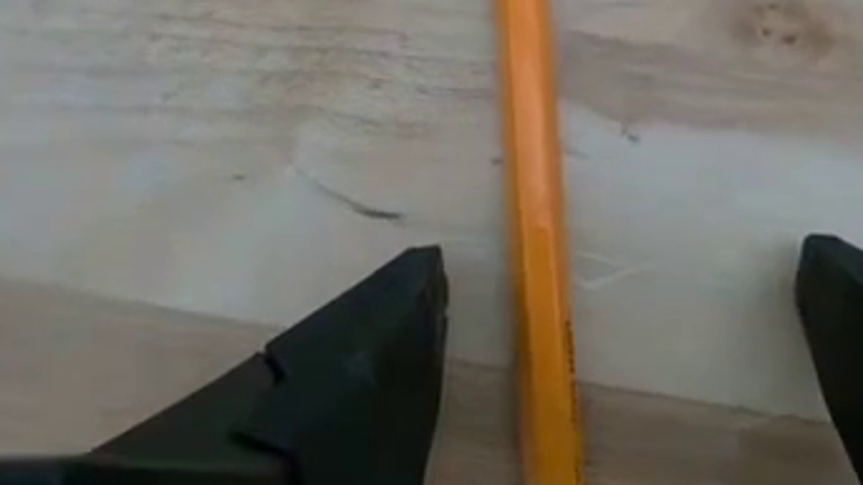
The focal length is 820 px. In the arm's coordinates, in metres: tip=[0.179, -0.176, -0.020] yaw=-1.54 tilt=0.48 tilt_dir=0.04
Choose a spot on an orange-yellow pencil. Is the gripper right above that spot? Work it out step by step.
Orange-yellow pencil: pixel (523, 97)
Going straight down, the gripper lands at: (616, 269)
Gap right in the picture ≈ -0.012 m
Gap up in the picture ≈ 0.021 m
Picture right, in the arm's axes = (cos(yaw), sin(yaw)) = (cos(-1.54), sin(-1.54)) = (0.031, -1.000)
Picture up, in the arm's axes = (-sin(yaw), cos(yaw)) = (1.000, 0.031)
Move = gap right × picture right + gap up × picture up = -0.012 × (0.031, -1.000) + 0.021 × (1.000, 0.031) = (0.021, 0.013) m
New position = tip + move = (0.179, -0.176) + (0.021, 0.013) = (0.200, -0.163) m
Length of the move = √(0.021² + 0.013²) = 0.025 m
Lined up (within 0.02 m)? 0.025 ≥ 0.02, so no
